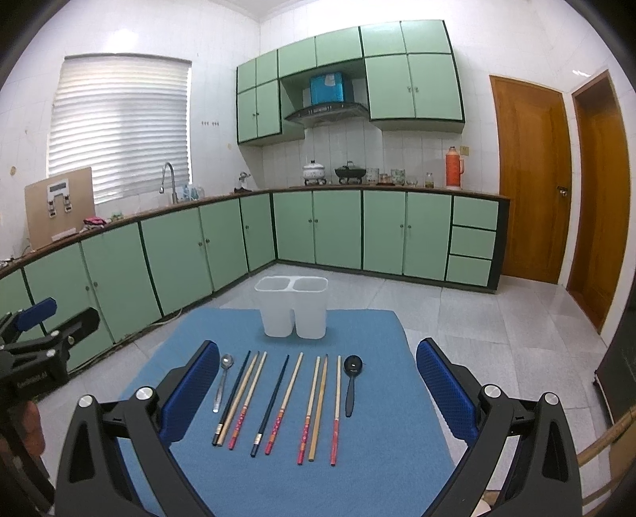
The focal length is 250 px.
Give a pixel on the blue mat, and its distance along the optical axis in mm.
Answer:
(381,469), 236 mm

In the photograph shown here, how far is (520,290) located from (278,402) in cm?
229.7

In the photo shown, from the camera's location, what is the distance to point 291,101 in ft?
7.160

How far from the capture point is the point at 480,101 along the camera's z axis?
1.505 meters

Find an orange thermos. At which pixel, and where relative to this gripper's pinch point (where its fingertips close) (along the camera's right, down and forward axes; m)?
[453, 169], offset (1.039, -0.814, 1.425)

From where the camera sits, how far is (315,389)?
1.282 feet

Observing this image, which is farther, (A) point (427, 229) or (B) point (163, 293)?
(A) point (427, 229)

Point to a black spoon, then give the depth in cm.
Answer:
[351, 380], 40.7 cm

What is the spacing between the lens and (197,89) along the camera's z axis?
5.843ft

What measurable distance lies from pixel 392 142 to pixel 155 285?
7.933 feet

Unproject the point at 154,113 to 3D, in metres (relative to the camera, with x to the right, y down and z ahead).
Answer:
(-1.480, -1.418, 1.487)

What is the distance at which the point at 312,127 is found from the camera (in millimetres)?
2444

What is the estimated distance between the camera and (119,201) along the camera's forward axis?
56.48 inches

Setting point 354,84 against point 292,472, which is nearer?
point 292,472

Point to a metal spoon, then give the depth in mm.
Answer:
(223, 380), 409 mm

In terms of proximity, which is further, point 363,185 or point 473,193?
point 363,185

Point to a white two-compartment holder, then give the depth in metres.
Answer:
[292,306], 0.510 metres

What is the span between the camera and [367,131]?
2.182 m

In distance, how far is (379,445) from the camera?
0.910 ft

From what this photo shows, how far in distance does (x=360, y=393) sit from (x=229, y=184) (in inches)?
104.19

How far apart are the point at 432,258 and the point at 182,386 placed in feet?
6.543

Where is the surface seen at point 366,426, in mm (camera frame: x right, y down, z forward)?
(74, 237, 313)
